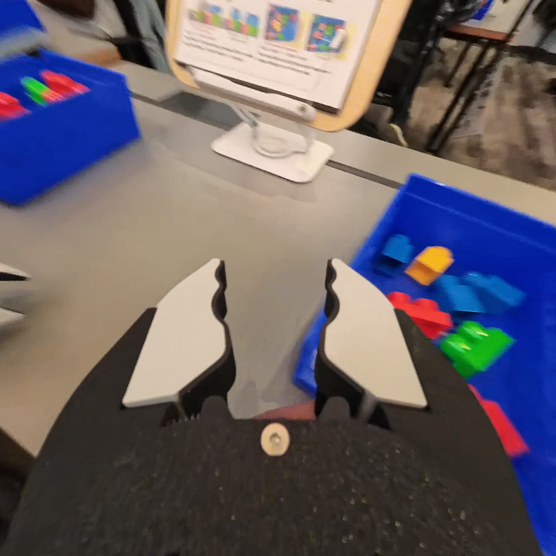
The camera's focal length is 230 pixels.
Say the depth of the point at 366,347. Approx. 7.5 centimeters.
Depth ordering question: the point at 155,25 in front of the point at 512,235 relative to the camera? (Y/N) N.
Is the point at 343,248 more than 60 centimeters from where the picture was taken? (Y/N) N.
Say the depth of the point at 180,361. Approx. 7.0 centimeters.
